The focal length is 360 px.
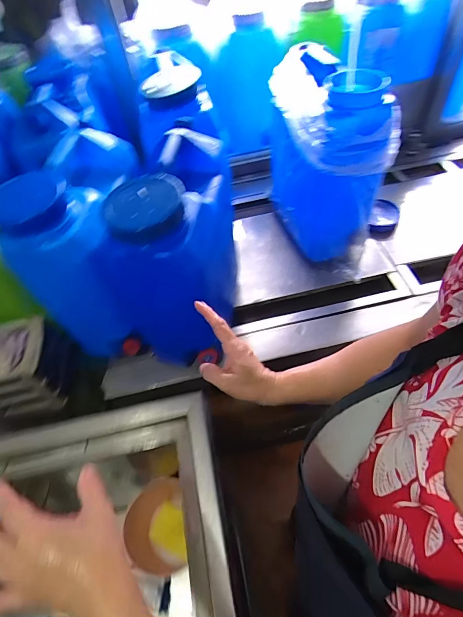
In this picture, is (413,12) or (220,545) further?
(413,12)

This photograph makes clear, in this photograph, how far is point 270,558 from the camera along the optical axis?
1504 millimetres

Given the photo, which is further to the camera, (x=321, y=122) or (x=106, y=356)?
(x=106, y=356)

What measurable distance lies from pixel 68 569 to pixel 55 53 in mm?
1229

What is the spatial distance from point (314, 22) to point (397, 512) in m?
1.308

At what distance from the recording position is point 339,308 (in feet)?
2.883

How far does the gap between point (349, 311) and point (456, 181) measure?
2.251 feet

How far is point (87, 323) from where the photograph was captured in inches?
28.25

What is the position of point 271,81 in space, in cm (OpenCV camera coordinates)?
(9.4, -52.9, 83.0)

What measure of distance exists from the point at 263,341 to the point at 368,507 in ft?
1.963

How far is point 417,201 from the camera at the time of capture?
1.194 metres

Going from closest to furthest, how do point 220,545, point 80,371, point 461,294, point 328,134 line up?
point 461,294
point 220,545
point 328,134
point 80,371

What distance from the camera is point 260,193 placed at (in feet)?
3.908

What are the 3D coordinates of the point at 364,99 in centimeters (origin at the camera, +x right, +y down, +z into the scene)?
(24.0, -37.7, 64.3)

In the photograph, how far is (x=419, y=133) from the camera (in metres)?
1.180

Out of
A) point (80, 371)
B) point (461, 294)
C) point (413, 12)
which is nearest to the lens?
point (461, 294)

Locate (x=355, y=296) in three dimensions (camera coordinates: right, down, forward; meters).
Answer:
(0.313, -0.029, 0.897)

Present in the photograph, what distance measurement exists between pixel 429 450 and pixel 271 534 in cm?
161.6

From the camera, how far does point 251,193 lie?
1.197 metres

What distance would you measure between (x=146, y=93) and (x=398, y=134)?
515mm

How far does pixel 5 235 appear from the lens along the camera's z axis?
1.739 feet

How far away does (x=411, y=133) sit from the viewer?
1.169 m

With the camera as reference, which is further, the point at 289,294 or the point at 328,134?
the point at 289,294
